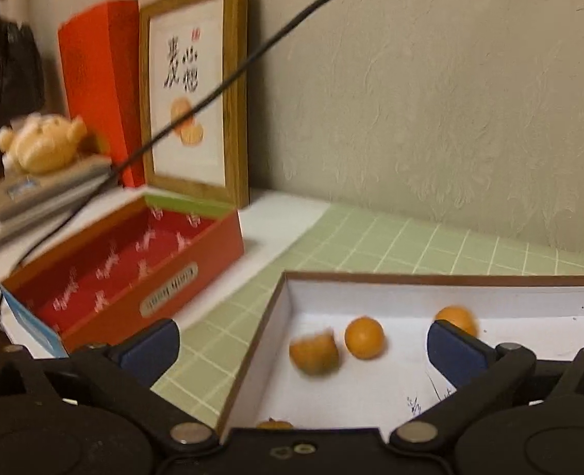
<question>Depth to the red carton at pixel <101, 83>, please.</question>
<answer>Maybe 60.6 cm.</answer>
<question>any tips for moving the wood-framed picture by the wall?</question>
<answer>hold it by the sides of the frame and keep it upright so it doesn't tip over.</answer>
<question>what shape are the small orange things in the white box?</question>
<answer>they're roundish, a bit like little balls.</answer>
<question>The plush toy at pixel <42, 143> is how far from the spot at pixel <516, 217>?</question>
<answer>roughly 77.6 cm</answer>
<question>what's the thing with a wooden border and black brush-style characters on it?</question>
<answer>a framed calligraphy picture</answer>
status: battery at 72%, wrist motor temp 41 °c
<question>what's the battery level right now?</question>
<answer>72%</answer>
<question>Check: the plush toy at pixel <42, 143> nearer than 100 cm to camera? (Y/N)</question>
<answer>Y</answer>
